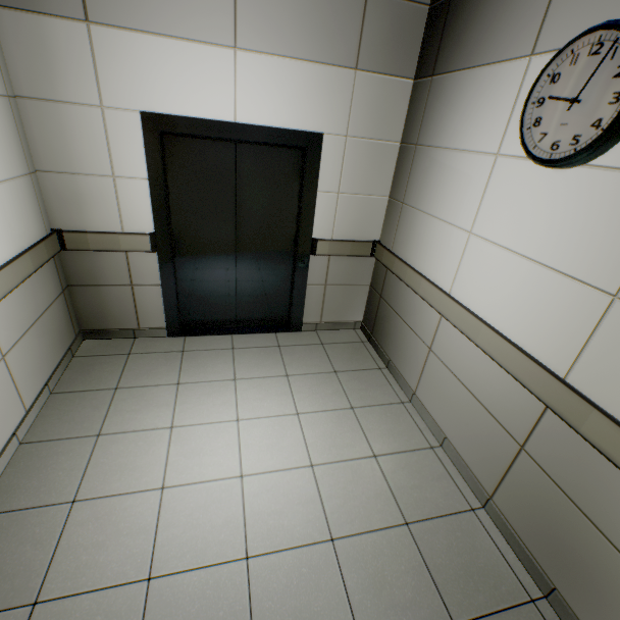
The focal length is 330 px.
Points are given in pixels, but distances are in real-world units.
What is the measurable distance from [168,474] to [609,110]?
3.08 m

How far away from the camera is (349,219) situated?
3422 millimetres

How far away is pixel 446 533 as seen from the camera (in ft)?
6.71

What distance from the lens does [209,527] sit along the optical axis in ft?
6.32

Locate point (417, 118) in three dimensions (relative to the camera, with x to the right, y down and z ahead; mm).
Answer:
(947, -1680, 2883)

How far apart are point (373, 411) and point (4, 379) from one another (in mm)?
2733

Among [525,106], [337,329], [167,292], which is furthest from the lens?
[337,329]

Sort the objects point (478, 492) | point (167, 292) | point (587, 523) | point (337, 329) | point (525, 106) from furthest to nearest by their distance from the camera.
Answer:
point (337, 329), point (167, 292), point (478, 492), point (525, 106), point (587, 523)

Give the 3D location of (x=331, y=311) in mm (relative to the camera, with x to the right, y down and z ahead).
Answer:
(265, 20, 3932)

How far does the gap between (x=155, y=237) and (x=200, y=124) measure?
105cm

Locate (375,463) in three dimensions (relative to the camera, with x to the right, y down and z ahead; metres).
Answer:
(0.49, 1.15, 2.44)

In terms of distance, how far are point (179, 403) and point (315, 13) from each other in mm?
3293

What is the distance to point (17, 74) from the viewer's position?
231 centimetres

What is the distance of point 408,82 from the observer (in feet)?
9.61

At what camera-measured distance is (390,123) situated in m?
3.06

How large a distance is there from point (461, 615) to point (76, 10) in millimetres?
4368

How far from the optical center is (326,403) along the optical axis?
9.61 feet

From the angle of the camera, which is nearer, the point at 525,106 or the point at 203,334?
the point at 525,106

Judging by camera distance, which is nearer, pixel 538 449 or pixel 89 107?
pixel 538 449

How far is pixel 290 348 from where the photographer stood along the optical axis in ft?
11.9

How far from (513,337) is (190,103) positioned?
292 centimetres

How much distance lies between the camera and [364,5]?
259cm

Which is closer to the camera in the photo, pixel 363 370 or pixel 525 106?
pixel 525 106
